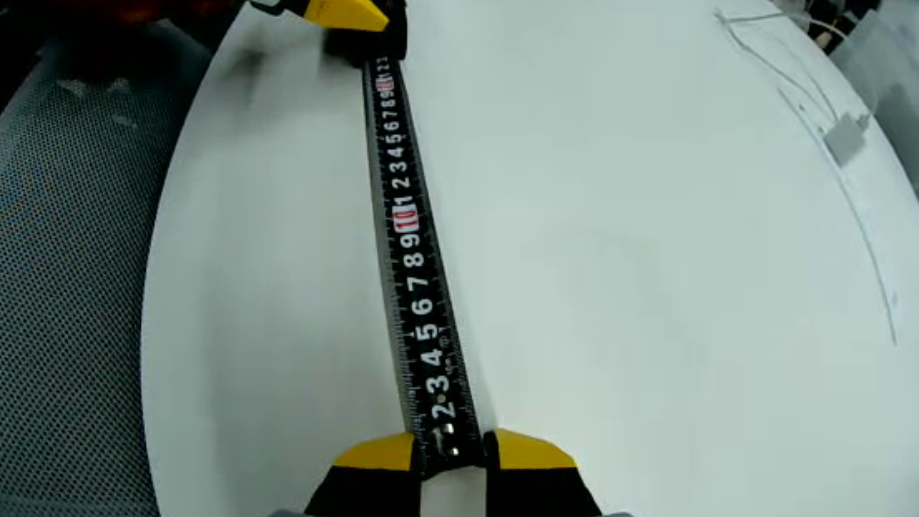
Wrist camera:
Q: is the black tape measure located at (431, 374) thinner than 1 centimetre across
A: Nope.
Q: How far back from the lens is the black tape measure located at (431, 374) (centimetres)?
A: 11.4 centimetres.
